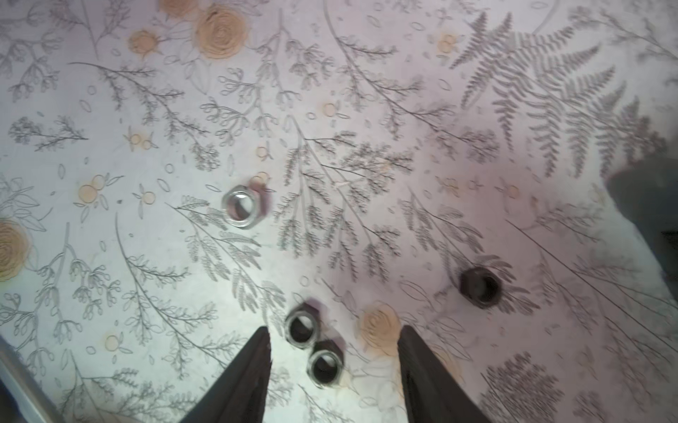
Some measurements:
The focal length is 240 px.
Q: Which edge of the photo, left or right, is the black nut at column 479, row 288 nearer to?
A: right
Q: Where would you grab the black nut at column 479, row 288, its right or left side, to pull it in toward the middle of the image?
A: left
